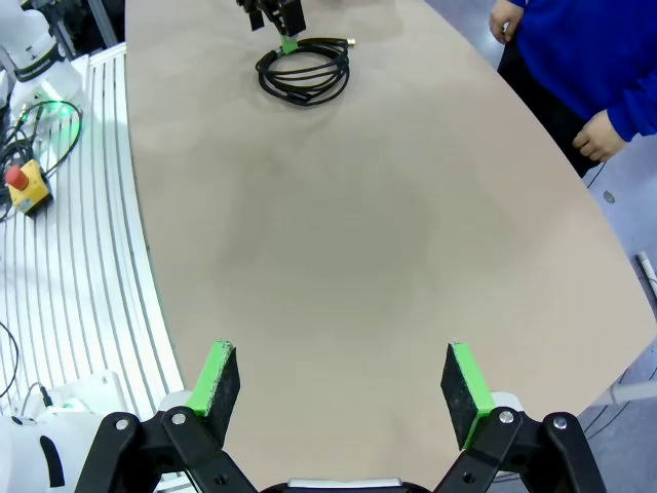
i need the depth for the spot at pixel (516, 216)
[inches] 17
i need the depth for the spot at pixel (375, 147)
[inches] 18
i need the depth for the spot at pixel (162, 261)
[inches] 16
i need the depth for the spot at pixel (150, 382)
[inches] 19
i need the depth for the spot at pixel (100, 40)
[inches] 68
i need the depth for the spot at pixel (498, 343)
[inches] 15
